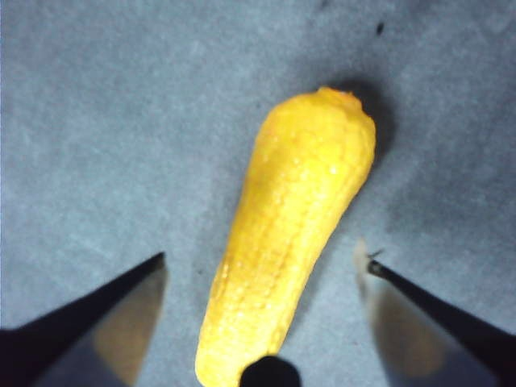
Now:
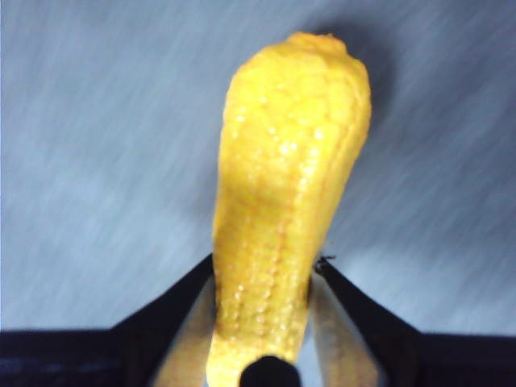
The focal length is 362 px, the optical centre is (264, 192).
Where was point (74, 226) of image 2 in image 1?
[76, 278]
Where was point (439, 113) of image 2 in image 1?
hidden
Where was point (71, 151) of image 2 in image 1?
[73, 216]
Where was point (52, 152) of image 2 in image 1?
[59, 218]
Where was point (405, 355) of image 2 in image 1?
on the gripper
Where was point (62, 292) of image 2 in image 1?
hidden
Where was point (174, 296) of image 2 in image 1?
on the gripper
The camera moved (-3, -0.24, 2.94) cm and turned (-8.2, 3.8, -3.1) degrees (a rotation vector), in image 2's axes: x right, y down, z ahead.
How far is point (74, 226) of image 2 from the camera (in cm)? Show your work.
Match in image 1: (76, 278)
Lens distortion: small
With the camera's turn undone = (76, 278) rotated by (8.2, -3.8, 3.1) degrees = (46, 216)
Disparity in x = 46 - 74 = -28 px
Pixels from centre = 46 - 264 = -218 px
Depth = (focal length * move right - pixels from centre * move ahead) / disparity = (362 * (-3) - (-218) * 2.94) / (-28) = (-1086 - (-640.92)) / (-28) = -445.08 / (-28) = 15.9 cm
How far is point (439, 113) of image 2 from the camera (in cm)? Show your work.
Match in image 1: hidden, so can't triangulate
Depth ≈ 12.5 cm
